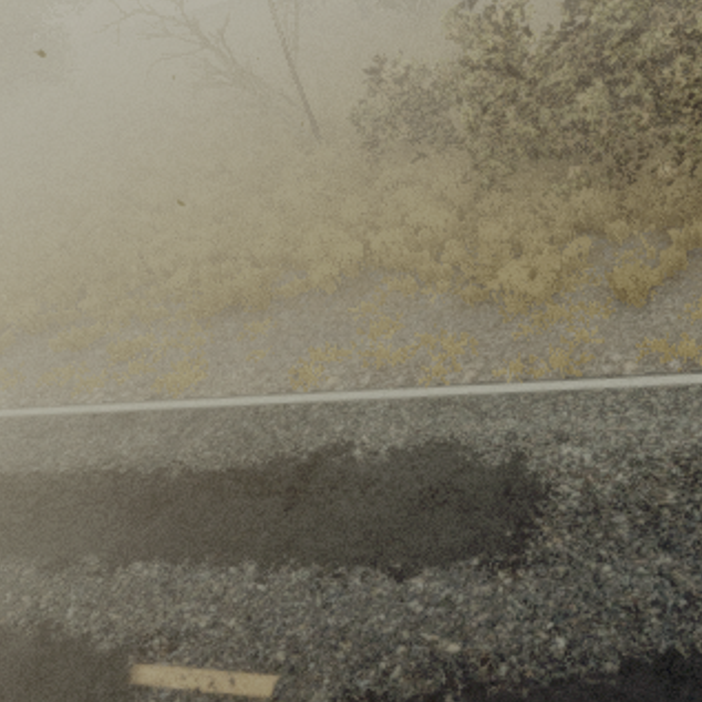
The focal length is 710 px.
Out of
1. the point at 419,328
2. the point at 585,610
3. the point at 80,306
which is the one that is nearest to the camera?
the point at 585,610

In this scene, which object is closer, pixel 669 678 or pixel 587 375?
pixel 669 678

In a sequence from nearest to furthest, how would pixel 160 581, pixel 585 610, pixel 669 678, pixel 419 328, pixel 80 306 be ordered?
pixel 669 678
pixel 585 610
pixel 160 581
pixel 419 328
pixel 80 306

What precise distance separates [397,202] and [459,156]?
1902mm

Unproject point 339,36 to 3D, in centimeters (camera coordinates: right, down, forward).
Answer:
(-35, -1219, 2660)

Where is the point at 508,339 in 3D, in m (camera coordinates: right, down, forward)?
(2.13, -0.17, 9.27)

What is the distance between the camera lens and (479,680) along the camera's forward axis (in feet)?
18.8

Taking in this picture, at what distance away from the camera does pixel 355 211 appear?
520 inches

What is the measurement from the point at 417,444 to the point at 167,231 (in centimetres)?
938

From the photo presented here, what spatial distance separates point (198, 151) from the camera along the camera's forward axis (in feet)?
64.3

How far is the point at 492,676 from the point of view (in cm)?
572

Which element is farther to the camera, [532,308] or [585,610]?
[532,308]

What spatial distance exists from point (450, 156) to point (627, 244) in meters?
6.19

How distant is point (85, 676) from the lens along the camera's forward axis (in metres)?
7.29

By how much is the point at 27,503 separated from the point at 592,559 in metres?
7.04

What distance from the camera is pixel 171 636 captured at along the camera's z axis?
726 centimetres

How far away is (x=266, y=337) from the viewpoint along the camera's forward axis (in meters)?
11.4

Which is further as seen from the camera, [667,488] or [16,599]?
[16,599]

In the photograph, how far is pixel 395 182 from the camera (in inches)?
559

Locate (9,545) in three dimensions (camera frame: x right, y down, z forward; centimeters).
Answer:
(-382, 217, 923)

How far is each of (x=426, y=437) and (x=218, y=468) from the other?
8.50 feet

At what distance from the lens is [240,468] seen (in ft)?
29.1

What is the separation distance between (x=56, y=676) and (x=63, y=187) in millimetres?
16070
